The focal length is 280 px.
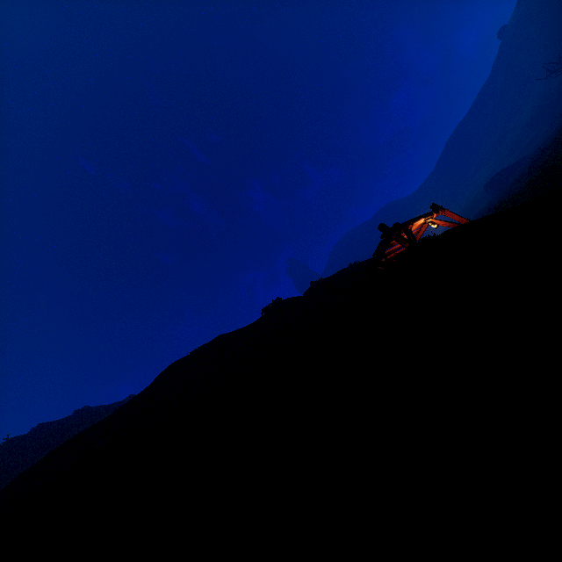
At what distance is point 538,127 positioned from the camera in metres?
52.1

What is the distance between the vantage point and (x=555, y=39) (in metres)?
51.8

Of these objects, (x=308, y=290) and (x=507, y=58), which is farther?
(x=507, y=58)

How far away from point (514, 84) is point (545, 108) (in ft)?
88.8

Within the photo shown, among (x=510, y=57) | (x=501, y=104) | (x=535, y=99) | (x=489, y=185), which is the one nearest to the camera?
(x=489, y=185)

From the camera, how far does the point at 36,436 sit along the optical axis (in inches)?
1035

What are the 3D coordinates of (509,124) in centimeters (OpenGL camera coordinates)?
(5668, 3884, -6962)

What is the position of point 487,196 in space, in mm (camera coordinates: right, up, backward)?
(40362, 16539, -54844)

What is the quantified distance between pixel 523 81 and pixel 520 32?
992 centimetres

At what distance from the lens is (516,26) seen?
6469 centimetres

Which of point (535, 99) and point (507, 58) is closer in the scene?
point (535, 99)

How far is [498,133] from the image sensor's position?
74.6 metres

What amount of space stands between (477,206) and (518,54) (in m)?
43.9

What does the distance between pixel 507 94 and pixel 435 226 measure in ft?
315

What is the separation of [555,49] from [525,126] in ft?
41.8

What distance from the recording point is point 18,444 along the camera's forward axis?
25359 mm

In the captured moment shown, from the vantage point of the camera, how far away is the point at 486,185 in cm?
4947

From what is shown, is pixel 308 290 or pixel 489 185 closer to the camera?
pixel 308 290

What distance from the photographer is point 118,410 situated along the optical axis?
33.9 feet

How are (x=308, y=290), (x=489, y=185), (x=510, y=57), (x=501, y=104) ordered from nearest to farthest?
(x=308, y=290) < (x=489, y=185) < (x=510, y=57) < (x=501, y=104)

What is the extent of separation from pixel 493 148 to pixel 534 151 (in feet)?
139

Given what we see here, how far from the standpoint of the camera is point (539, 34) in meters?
56.8

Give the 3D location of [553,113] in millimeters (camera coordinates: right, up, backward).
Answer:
(48516, 29766, -50000)
